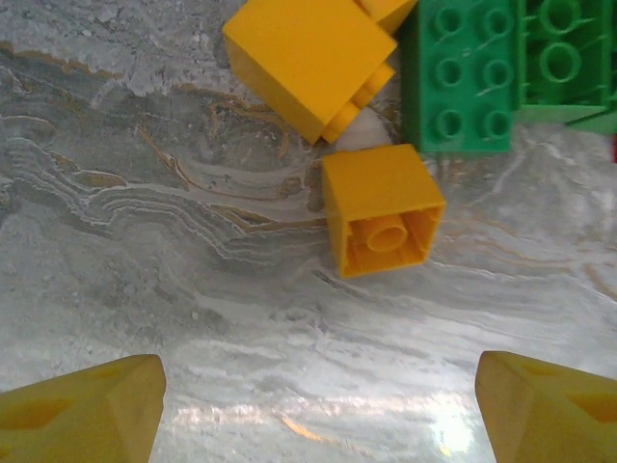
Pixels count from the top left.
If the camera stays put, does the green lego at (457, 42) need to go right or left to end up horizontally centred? Left.
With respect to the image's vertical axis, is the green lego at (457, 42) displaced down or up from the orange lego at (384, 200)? Up.
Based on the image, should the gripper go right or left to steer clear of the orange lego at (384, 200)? Left.
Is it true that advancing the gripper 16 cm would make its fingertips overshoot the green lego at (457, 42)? Yep.
